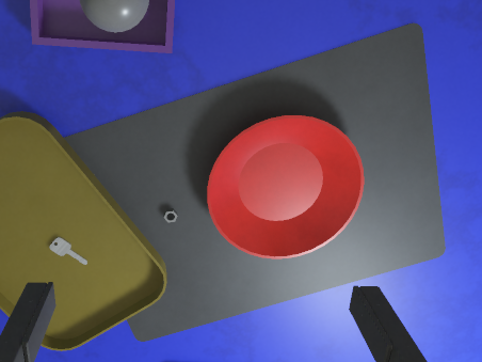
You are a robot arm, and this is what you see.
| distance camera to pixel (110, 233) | 49cm |
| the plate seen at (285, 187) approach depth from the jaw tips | 31cm |
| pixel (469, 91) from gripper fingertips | 43cm |
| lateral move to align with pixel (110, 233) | 8cm left |
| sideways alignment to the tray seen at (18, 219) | 18cm left |
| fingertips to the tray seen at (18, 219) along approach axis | 30cm |
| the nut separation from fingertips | 33cm |
